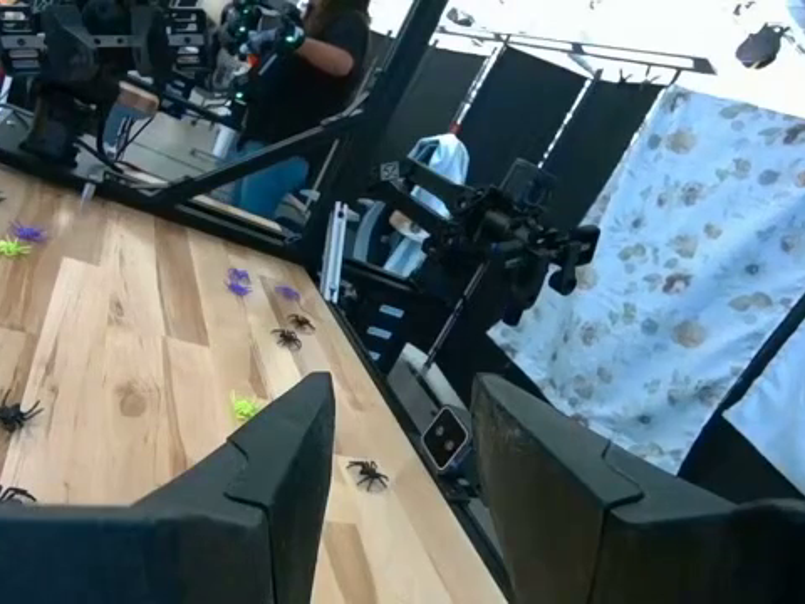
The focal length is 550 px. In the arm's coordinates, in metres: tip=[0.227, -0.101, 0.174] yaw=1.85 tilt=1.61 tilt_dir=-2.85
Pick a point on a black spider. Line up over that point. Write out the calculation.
Black spider: pixel (4, 413)
Spot straight below the gripper: below the picture
Gap right in the picture ≈ -0.150 m
Gap up in the picture ≈ 0.181 m
Picture right, in the arm's axes = (cos(yaw), sin(yaw)) = (cos(1.85), sin(1.85)) = (-0.276, 0.961)
Picture up, in the arm's axes = (-sin(yaw), cos(yaw)) = (-0.961, -0.276)
Move = gap right × picture right + gap up × picture up = -0.150 × (-0.276, 0.961) + 0.181 × (-0.961, -0.276) = (-0.133, -0.194) m
Target = tip + move = (0.227, -0.101) + (-0.133, -0.194) = (0.094, -0.295) m
Length of the move = √((-0.133)² + (-0.194)²) = 0.235 m
Lined up to begin with (within 0.02 m)? 0.235 ≥ 0.02, so no
